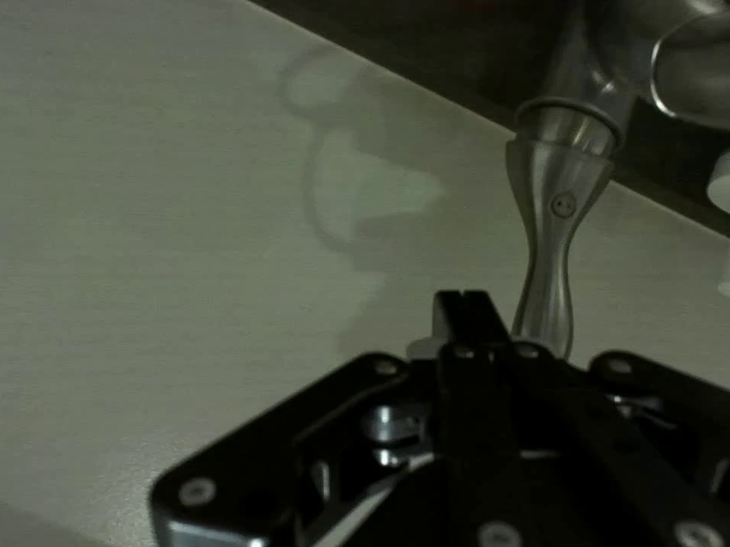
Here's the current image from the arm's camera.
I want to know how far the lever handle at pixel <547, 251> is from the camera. 24.7cm
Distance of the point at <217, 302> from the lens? 35.7cm
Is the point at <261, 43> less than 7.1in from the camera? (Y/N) N
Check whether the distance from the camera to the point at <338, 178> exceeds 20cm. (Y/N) Y
